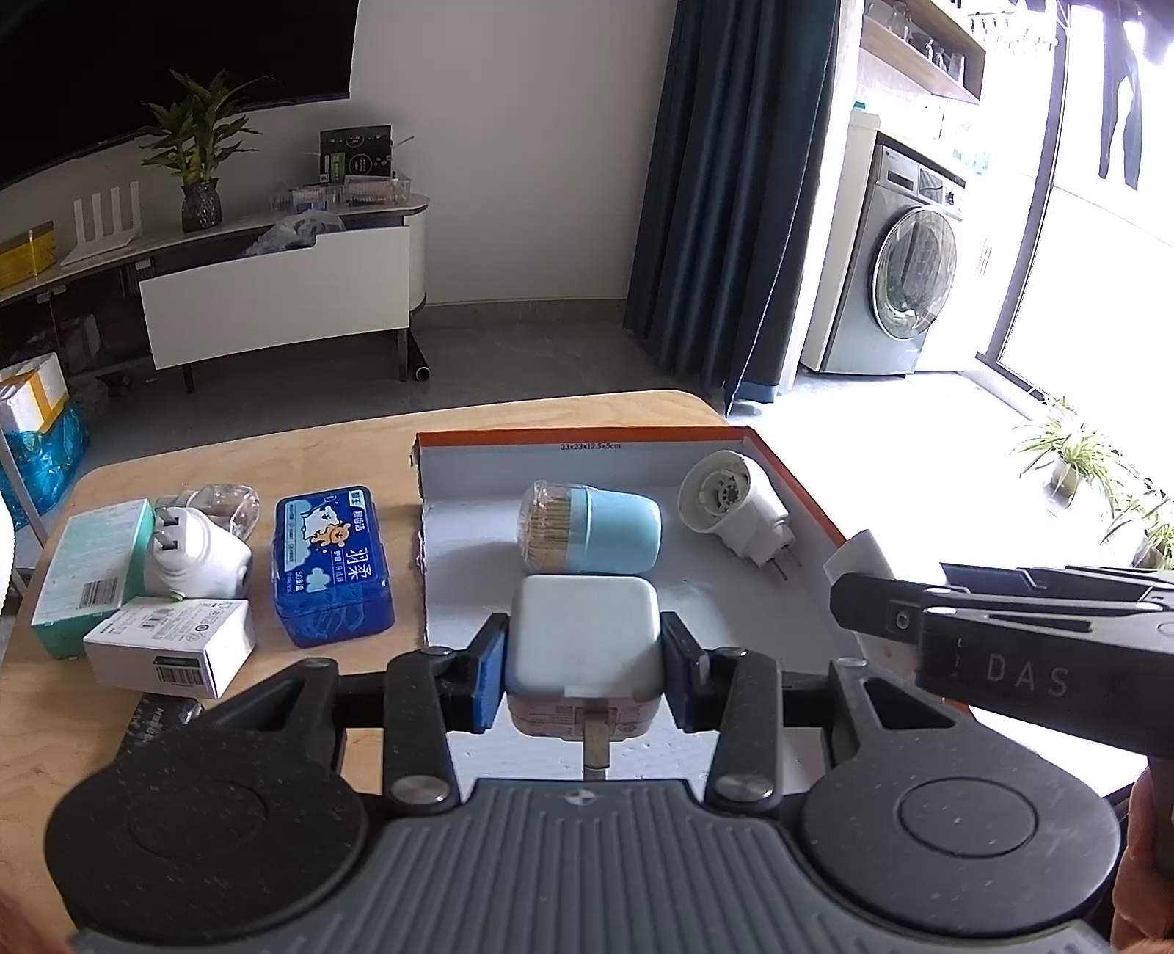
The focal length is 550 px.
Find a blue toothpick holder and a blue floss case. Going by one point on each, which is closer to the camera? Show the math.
Blue toothpick holder: pixel (593, 532), depth ≈ 27.8 cm
Blue floss case: pixel (332, 567), depth ≈ 24.6 cm
Depths: 24.6 < 27.8
Closer: blue floss case
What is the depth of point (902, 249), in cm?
145.9
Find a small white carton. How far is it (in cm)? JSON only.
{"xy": [173, 646], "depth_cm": 17.7}
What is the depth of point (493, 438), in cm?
32.9
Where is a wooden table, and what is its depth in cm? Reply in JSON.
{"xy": [220, 453], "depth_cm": 36.1}
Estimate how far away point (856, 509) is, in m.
1.14
